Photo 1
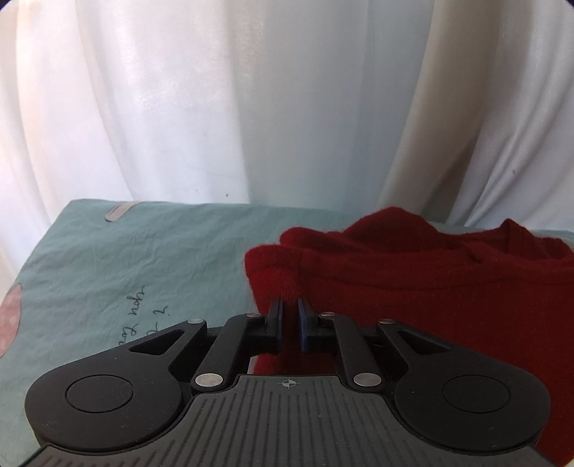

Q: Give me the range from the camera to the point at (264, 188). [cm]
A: Relative to the camera, the point at (264, 188) sits at a depth of 36.6 cm.
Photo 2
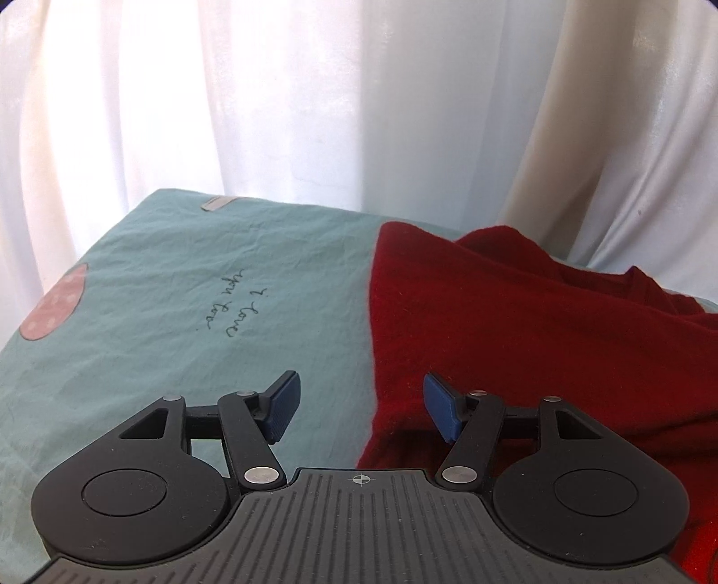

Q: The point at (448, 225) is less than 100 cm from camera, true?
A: yep
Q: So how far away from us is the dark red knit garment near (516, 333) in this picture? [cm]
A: The dark red knit garment near (516, 333) sits 24.3 cm from the camera.
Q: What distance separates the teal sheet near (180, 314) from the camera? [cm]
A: The distance between the camera and the teal sheet near (180, 314) comes out to 27.9 cm.
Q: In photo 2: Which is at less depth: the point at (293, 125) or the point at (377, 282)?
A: Of the two, the point at (293, 125) and the point at (377, 282), the one nearest the camera is the point at (377, 282).
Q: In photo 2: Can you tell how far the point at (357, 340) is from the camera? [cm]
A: The estimated depth of the point at (357, 340) from the camera is 26.5 cm.
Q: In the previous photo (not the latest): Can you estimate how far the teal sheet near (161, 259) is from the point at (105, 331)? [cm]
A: A string stretched from the point at (105, 331) to the teal sheet near (161, 259) would measure 10.2 cm.
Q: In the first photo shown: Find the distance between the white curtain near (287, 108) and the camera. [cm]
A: From the lens, the white curtain near (287, 108) is about 28.5 cm away.
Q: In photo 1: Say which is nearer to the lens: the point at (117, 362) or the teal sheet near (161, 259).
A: Of the two, the point at (117, 362) and the teal sheet near (161, 259), the one nearest the camera is the point at (117, 362).
